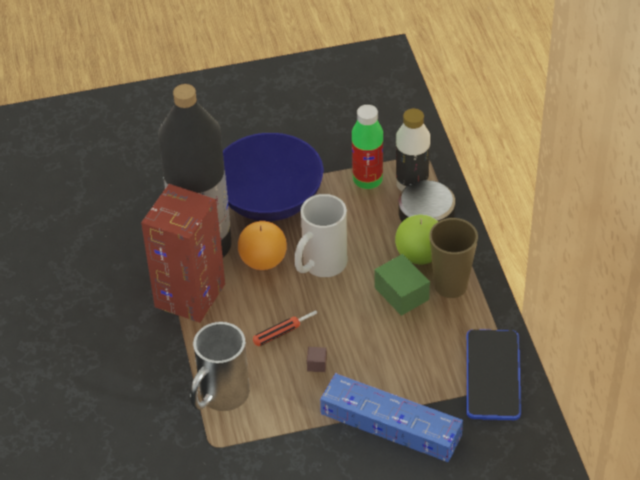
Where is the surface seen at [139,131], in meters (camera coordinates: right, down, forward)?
(-0.290, -0.174, 2.628)

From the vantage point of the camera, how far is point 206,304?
2359mm

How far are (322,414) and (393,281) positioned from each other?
0.756 ft

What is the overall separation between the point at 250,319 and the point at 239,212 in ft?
0.578

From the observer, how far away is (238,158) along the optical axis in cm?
252.9

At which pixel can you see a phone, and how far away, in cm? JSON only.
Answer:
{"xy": [493, 375], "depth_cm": 227.4}

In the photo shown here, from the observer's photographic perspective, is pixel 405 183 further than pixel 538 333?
No

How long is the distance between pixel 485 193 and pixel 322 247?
55.52 inches

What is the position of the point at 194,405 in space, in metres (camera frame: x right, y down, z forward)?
(-0.169, 0.222, 2.201)

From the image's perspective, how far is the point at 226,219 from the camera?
240.1 centimetres

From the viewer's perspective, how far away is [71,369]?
7.585 feet

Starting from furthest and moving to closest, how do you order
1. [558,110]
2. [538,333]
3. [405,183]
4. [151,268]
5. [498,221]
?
[498,221] > [538,333] > [558,110] > [405,183] > [151,268]

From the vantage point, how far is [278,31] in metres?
4.106

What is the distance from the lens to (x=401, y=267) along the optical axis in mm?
2364

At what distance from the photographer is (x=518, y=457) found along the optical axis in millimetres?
2194

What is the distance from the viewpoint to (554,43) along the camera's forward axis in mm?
2860

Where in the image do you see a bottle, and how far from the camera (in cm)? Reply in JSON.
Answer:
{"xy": [412, 150], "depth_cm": 244.8}

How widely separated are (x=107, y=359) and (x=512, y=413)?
1.886 ft

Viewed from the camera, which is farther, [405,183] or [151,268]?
[405,183]
